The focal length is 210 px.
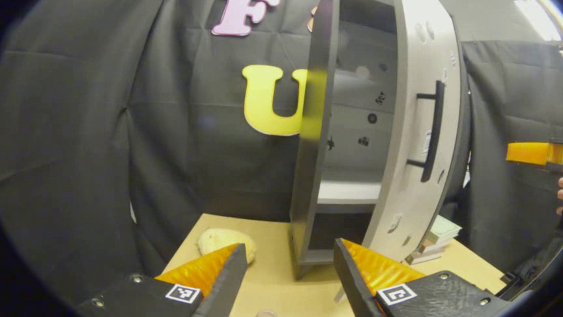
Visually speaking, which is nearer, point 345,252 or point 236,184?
point 345,252

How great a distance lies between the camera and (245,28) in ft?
2.54

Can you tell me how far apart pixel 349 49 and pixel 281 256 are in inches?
36.08

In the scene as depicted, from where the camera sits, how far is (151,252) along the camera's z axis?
905 mm

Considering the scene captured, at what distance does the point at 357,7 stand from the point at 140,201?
4.269 feet

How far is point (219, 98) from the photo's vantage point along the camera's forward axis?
2.673ft

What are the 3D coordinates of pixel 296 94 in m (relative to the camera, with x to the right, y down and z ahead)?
(0.064, -0.303, 0.838)

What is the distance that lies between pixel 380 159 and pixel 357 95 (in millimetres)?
301

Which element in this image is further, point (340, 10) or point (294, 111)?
point (294, 111)

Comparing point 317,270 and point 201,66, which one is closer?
point 317,270

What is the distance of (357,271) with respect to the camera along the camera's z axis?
10.2 cm

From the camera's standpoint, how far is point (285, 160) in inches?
34.93

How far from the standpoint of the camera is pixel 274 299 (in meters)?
0.48

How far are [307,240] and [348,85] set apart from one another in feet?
1.97

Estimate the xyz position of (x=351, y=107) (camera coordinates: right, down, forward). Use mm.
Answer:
(256, -207, 709)

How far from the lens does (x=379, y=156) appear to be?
2.495 feet

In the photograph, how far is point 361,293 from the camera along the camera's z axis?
78mm

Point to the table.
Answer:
[305, 302]

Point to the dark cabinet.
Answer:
(312, 120)
